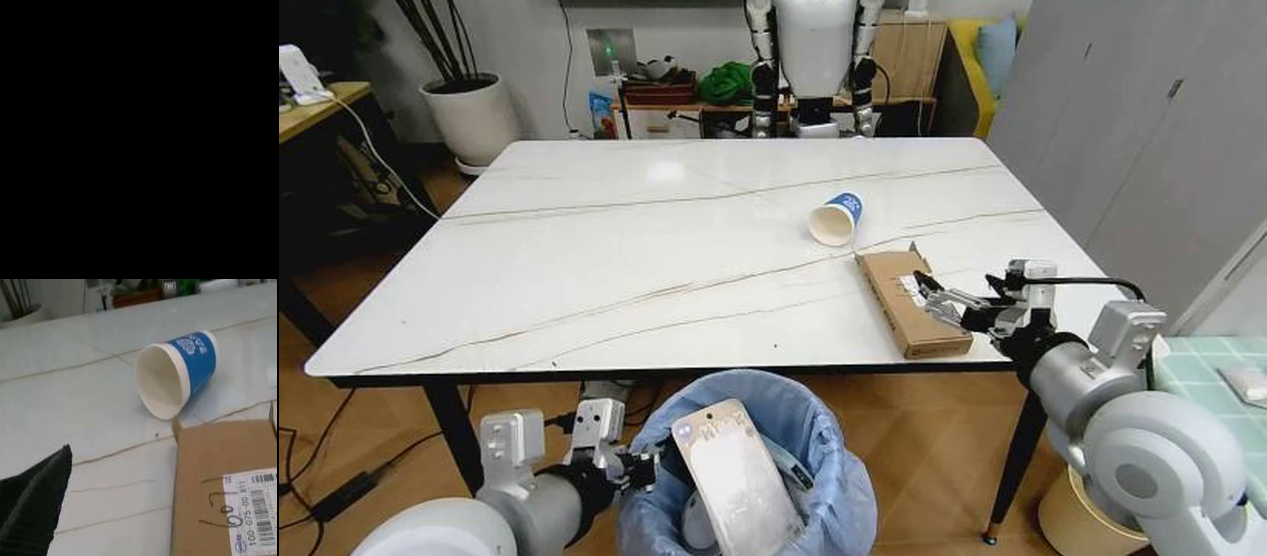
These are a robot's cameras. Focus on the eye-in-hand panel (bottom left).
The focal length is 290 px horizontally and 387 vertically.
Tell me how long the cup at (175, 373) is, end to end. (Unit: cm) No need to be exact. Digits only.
12
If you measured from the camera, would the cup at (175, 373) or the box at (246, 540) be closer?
box
